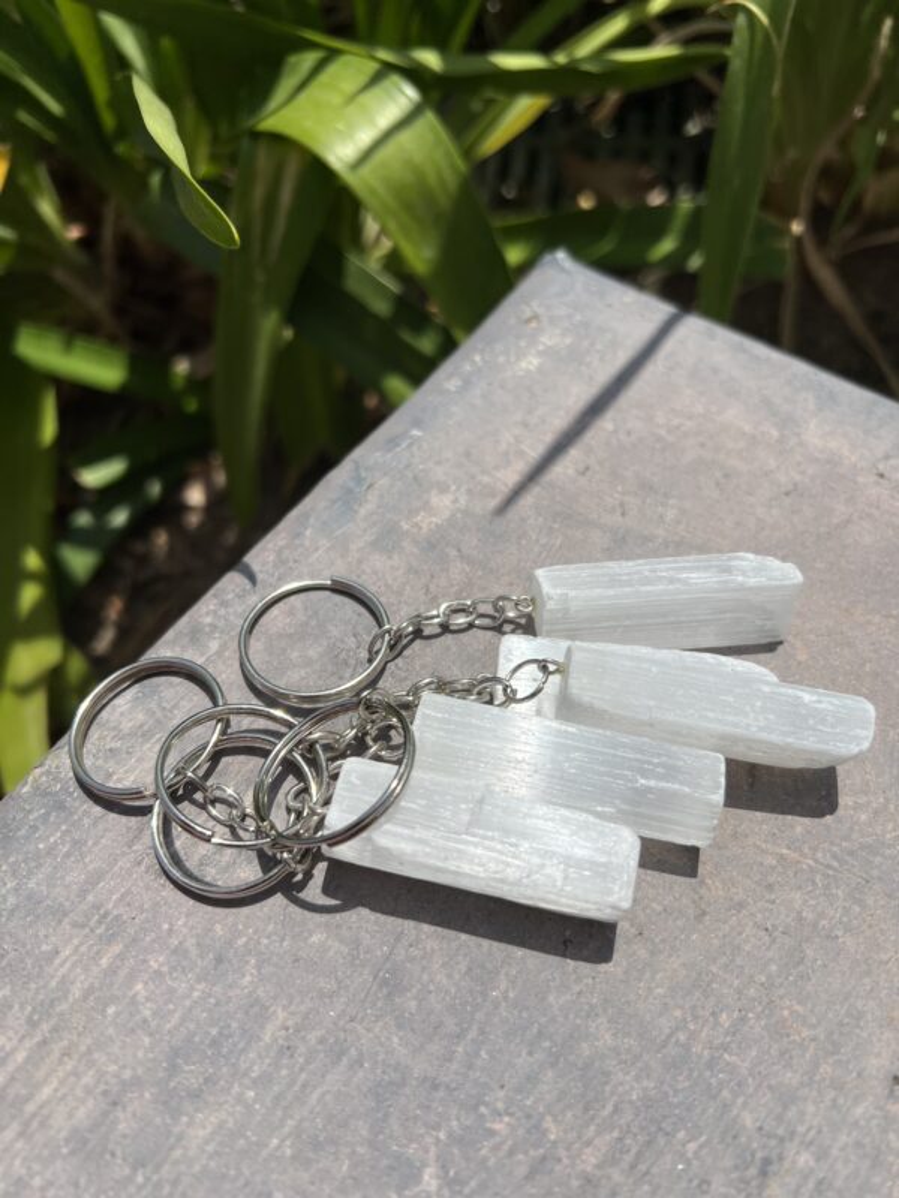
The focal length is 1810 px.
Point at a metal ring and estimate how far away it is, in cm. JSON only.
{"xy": [194, 878], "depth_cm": 29.4}
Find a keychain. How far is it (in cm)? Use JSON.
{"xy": [501, 734], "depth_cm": 29.5}
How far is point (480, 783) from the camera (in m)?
0.29
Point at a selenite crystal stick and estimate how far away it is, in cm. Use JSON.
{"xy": [573, 767], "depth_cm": 29.4}
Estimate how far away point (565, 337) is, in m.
0.36
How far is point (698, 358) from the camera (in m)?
0.35
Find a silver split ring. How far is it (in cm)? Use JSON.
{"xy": [113, 694], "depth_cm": 31.7}
